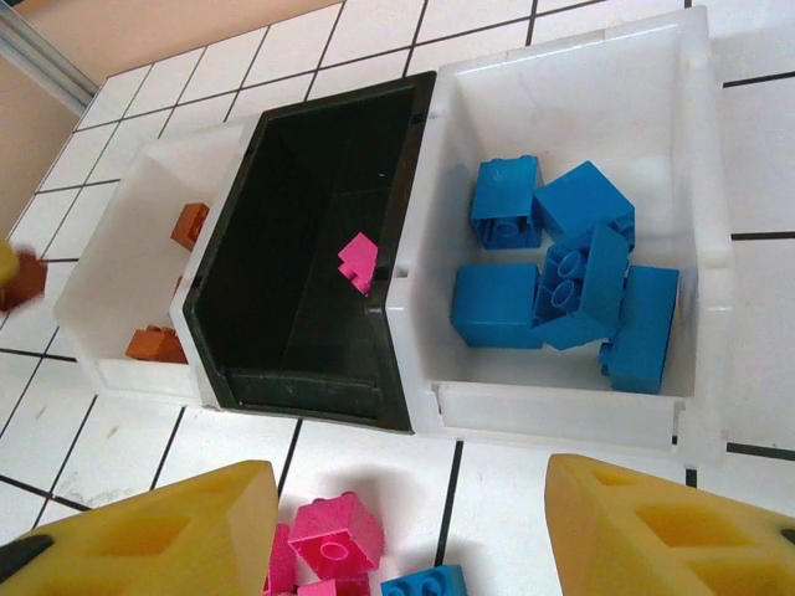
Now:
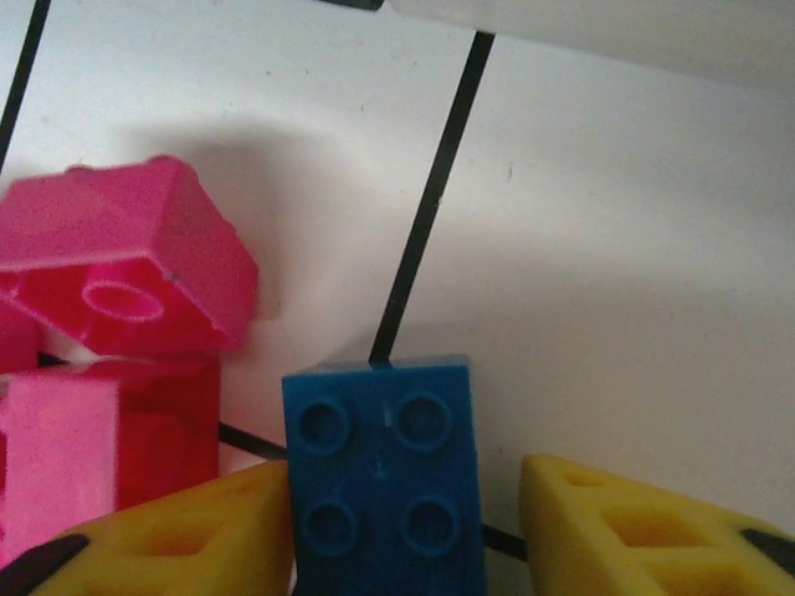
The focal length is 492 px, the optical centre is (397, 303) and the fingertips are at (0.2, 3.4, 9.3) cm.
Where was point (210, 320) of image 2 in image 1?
[366, 557]
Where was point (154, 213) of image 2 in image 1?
[347, 514]
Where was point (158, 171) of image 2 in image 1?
[347, 498]
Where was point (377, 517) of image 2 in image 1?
out of view
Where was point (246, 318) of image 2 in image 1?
[379, 556]
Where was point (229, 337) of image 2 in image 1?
[373, 564]
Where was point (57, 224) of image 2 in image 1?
[313, 521]
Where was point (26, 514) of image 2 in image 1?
out of view
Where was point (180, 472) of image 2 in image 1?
out of view
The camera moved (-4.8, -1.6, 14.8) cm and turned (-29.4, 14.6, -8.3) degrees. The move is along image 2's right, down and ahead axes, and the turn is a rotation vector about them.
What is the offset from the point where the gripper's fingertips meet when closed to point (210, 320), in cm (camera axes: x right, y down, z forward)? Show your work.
In image 1: (366, 557)
Lens distortion: small
Without the rotation = (366, 557) rotated by (29.4, -14.6, 8.3) degrees = (227, 275)
Shift in y = 275 - 320 = -45 px
Pixels from centre = 275 - 303 = -28 px
Depth = (focal length * move down - pixels from centre * move ahead) / shift = (492 * (-1.6) - (-28) * 14.8) / (-45) = (-787.2 - (-414.4)) / (-45) = -372.8 / (-45) = 8.3 cm
Right of the camera = (x - centre x) * depth / focal length = (210 - 397) * 8.3 / 492 = -3.2 cm
Down from the camera = (y - centre y) * depth / focal length = (320 - 303) * 8.3 / 492 = 0.3 cm
Offset = (right, down, depth) - fingertips = (-3.2, 0.3, 8.3) - (0.2, 3.4, 9.3) = (-3.4, -3.1, -1.0) cm
Is that point where the fingertips would close? no
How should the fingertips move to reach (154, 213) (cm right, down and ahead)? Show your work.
In image 1: (347, 514)
Lens distortion: too large to triangulate
Depth by eye ≈ 7.2 cm
Right of the camera = (x - centre x) * depth / focal length = (154 - 397) * 7.2 / 492 = -3.6 cm
Down from the camera = (y - centre y) * depth / focal length = (213 - 303) * 7.2 / 492 = -1.3 cm
Offset = (right, down, depth) - fingertips = (-3.6, -1.3, 7.2) - (0.2, 3.4, 9.3) = (-3.8, -4.7, -2.1) cm
Is that point where the fingertips would close? no
